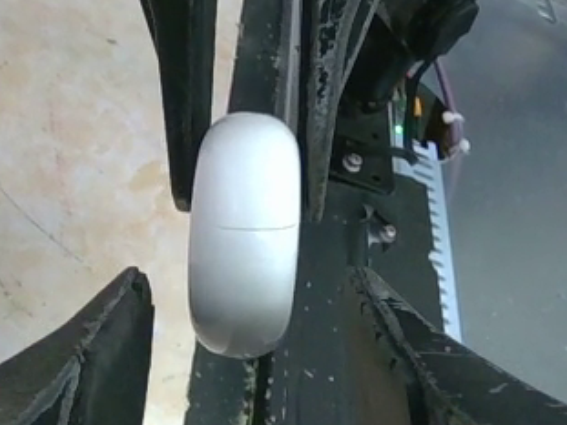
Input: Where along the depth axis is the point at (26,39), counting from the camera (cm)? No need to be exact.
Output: Depth: 42 centimetres.
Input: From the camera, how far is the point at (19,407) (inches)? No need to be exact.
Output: The camera is 3 inches from the point at (19,407).
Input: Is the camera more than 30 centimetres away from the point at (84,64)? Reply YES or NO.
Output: YES.
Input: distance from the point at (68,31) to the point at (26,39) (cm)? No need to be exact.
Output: About 3 centimetres.
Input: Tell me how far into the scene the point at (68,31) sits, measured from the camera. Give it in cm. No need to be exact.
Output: I'd say 44 centimetres.
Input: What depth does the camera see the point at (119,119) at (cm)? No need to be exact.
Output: That's 42 centimetres.
